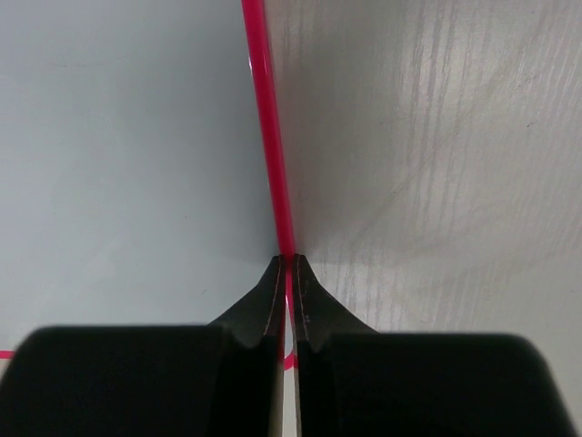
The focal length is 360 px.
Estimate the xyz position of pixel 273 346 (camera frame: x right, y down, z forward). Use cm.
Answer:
(-0.4, 2.3, 6.7)

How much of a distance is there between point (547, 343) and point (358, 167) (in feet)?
0.390

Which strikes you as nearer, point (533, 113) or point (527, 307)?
point (533, 113)

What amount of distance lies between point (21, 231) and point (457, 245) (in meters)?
0.197

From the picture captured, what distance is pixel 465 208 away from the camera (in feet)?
0.431

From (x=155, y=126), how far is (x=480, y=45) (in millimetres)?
112

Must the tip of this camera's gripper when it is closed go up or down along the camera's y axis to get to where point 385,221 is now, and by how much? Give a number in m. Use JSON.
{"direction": "up", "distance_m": 0.018}

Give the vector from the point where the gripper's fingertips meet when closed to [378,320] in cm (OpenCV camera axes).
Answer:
(4.1, 2.7, 1.4)

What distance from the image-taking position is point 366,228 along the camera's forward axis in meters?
0.141

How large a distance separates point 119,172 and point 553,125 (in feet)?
0.520

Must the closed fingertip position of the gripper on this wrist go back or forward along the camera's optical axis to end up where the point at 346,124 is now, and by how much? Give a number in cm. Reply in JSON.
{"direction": "back", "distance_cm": 2.7}

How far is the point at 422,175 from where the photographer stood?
12.8 centimetres

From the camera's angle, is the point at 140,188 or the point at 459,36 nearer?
the point at 459,36

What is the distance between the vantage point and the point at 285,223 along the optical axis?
14.5 cm

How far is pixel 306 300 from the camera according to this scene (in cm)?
9.5

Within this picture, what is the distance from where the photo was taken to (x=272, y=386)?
0.212 feet

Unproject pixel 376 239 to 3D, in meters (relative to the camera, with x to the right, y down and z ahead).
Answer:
(0.034, 0.007, 0.143)

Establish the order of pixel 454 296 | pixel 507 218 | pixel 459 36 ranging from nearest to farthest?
pixel 459 36, pixel 507 218, pixel 454 296

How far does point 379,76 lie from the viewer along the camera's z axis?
11.4cm

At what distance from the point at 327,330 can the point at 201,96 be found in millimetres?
93

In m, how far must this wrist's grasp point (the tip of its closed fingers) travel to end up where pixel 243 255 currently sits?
0.021

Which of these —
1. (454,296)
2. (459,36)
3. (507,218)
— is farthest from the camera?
(454,296)

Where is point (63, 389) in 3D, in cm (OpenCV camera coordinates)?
(-2.0, 1.5, 3.1)

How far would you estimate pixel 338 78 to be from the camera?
116 millimetres

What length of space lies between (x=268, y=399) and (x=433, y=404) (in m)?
0.038

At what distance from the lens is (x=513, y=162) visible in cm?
12.1

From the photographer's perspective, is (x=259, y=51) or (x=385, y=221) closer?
(x=259, y=51)
